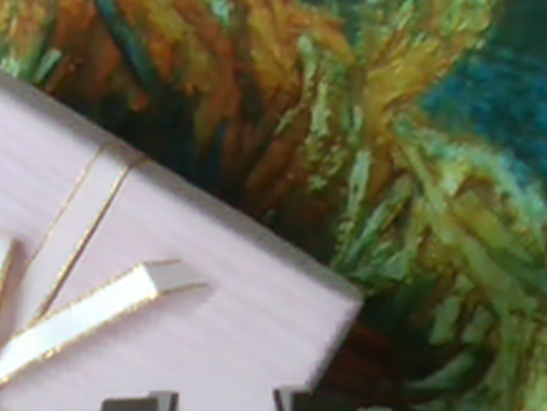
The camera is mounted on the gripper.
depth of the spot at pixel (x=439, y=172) The distance from the camera to the spot at pixel (x=439, y=172) is 0.347 metres.
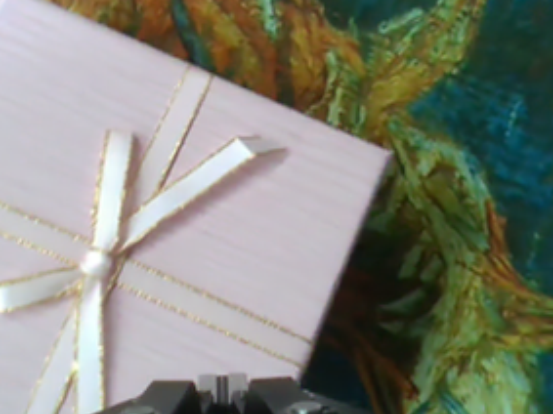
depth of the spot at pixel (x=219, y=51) The distance from the camera to the spot at pixel (x=219, y=51) is 0.362 metres.
